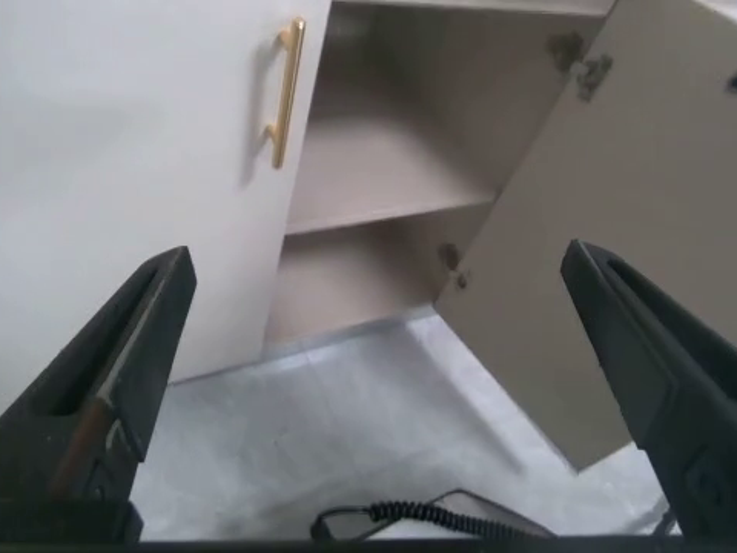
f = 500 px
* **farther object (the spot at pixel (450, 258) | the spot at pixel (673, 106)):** The spot at pixel (450, 258).
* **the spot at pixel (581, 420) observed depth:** 31.9 inches.
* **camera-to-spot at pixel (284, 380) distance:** 36.5 inches.
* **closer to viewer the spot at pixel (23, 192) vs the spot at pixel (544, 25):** The spot at pixel (23, 192).
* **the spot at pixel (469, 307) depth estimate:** 36.4 inches.
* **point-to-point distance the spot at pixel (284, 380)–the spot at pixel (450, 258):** 14.9 inches.
